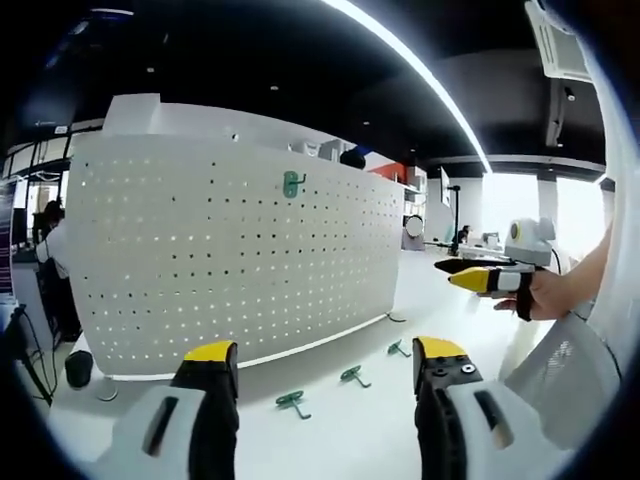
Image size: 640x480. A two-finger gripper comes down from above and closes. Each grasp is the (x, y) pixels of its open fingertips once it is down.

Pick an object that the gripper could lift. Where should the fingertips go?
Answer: [[265, 405], [315, 396]]

